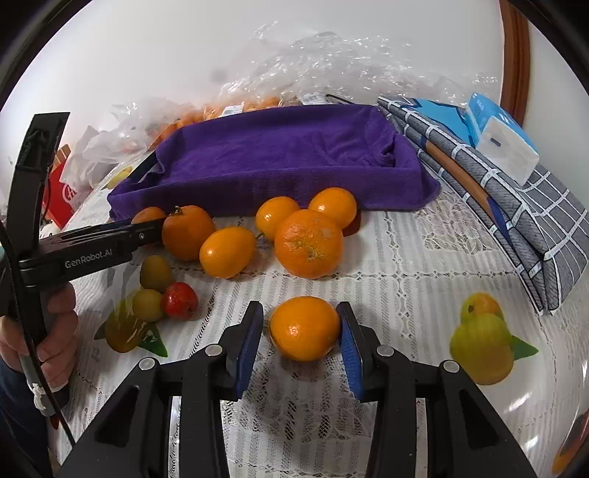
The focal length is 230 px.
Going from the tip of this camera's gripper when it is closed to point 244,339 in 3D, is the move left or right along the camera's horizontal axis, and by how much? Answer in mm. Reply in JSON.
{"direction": "left", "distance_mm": 22}

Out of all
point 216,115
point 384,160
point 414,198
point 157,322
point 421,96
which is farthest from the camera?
point 216,115

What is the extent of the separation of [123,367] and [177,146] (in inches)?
12.66

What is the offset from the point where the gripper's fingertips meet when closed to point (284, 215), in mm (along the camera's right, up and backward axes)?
(-11, 60, -20)

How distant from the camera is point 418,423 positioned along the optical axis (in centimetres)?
7.5

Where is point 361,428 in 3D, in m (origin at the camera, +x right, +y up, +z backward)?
(0.030, -0.084, -0.079)

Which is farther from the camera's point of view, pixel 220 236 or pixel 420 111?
pixel 420 111

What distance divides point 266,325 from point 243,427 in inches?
2.38

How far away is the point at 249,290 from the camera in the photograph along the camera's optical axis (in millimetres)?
142

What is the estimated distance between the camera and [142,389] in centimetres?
4.8

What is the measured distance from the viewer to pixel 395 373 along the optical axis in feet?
0.199

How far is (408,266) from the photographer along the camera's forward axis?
13.9cm

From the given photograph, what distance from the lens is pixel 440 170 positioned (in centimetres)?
19.3

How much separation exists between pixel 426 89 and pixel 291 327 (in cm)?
48.3

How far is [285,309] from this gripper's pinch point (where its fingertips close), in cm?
3.1

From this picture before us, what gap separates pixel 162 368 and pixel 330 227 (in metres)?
0.110

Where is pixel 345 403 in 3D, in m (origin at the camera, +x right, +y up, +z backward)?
(0.022, -0.074, -0.089)

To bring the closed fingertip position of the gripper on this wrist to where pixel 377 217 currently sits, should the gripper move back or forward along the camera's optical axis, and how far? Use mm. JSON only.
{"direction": "forward", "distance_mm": 41}

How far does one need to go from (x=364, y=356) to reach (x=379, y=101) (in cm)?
32.2

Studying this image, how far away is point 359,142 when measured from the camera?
246 millimetres

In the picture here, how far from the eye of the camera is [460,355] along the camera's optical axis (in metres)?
0.094

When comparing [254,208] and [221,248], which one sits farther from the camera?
[254,208]

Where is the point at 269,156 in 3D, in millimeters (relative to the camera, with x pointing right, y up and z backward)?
(-34, 110, -248)

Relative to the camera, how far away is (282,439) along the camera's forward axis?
0.262ft

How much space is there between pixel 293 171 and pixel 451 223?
13.7 cm

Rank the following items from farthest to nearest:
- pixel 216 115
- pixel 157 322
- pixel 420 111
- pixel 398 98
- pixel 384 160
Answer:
1. pixel 216 115
2. pixel 398 98
3. pixel 420 111
4. pixel 384 160
5. pixel 157 322

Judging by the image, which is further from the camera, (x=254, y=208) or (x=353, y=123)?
(x=353, y=123)
